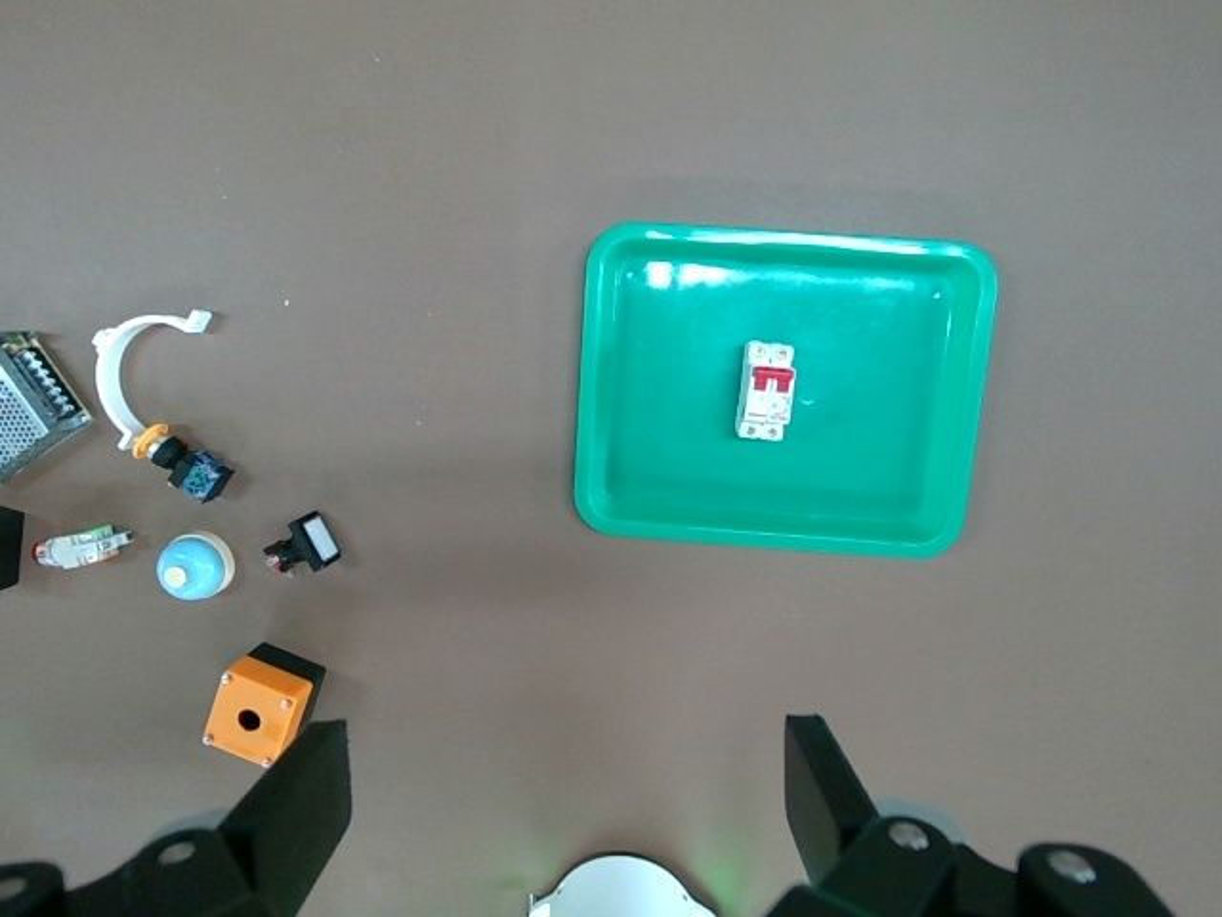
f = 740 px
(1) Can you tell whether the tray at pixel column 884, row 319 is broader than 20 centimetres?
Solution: yes
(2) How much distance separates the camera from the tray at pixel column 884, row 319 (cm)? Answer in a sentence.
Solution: That's 62.1 centimetres.
